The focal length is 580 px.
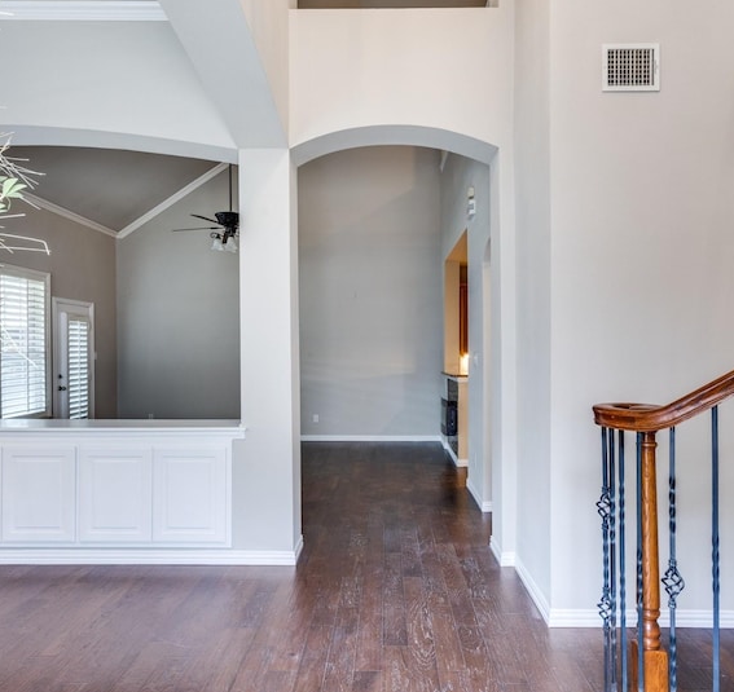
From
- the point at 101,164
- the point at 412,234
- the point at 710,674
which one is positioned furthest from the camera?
the point at 412,234

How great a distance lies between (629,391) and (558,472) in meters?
0.53

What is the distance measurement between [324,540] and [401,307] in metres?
4.68

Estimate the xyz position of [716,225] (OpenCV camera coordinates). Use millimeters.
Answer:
(1709, -590, 2861)

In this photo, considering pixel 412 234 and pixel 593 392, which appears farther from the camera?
pixel 412 234

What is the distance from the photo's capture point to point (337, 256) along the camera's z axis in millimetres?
8306

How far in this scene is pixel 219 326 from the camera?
8.34m

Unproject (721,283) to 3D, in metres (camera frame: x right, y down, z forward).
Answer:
(1.74, -0.31, 2.87)

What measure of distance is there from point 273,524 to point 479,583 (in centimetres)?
130

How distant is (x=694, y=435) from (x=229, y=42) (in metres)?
2.80

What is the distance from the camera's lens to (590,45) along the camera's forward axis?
2888mm

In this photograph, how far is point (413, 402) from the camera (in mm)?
8258

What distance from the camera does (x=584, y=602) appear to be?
291 centimetres

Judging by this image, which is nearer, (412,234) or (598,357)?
(598,357)

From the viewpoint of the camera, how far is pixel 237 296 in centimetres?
829

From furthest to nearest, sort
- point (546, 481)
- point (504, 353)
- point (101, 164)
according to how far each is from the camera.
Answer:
1. point (101, 164)
2. point (504, 353)
3. point (546, 481)

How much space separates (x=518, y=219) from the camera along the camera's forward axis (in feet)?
11.7

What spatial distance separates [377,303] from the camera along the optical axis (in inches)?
328

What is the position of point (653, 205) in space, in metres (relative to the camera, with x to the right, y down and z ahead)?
(1.41, -0.70, 2.88)

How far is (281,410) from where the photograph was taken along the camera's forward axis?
12.0 ft

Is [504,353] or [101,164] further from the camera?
[101,164]

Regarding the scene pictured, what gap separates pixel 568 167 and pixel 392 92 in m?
1.31

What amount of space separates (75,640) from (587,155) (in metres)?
3.44
